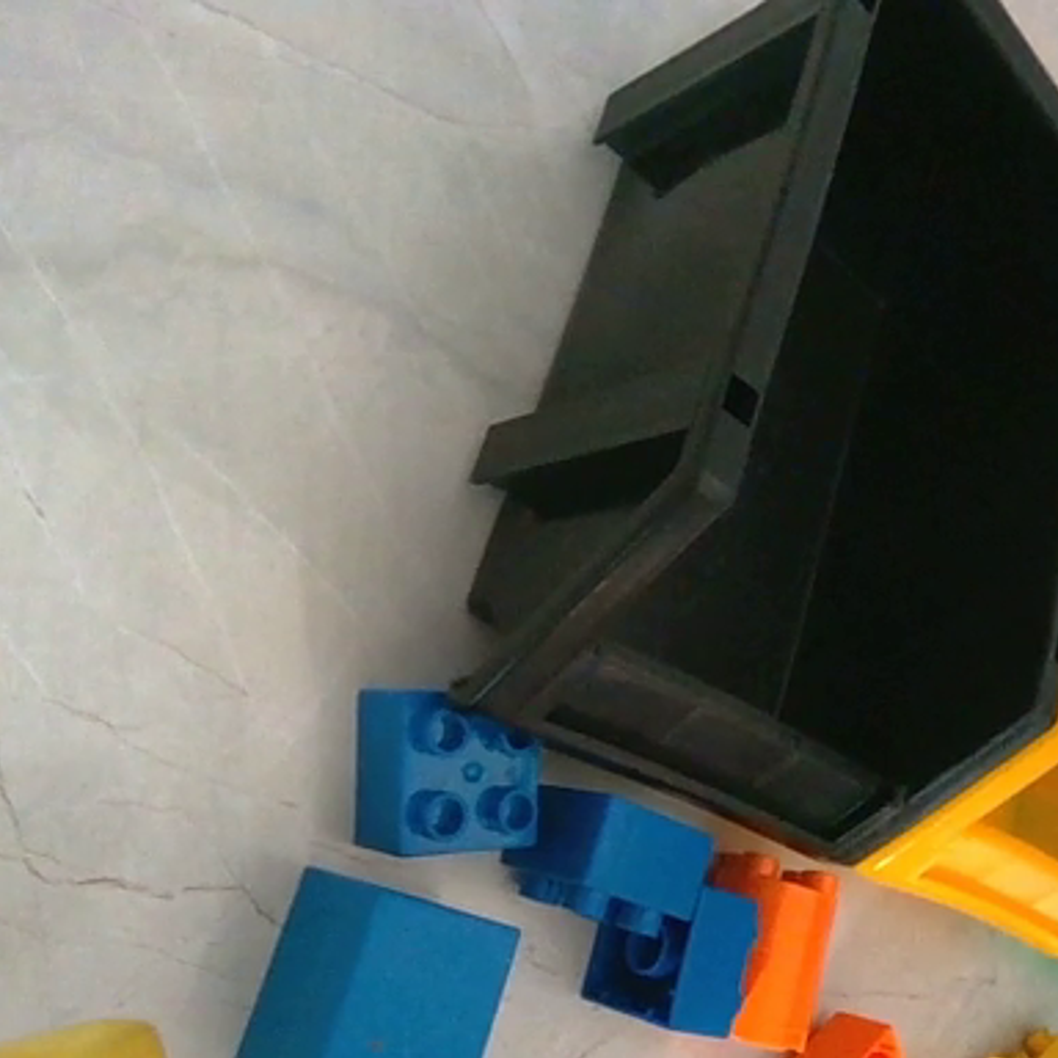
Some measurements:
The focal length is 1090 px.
(1) If the fingers spread to 0.02 metres, is the blue brick seen at <444, 772> too wide for them?
Solution: yes
(2) To get the blue brick seen at <444, 772> onto the blue lego seen at <370, 1026>, is the required image direction down or up?
Solution: down
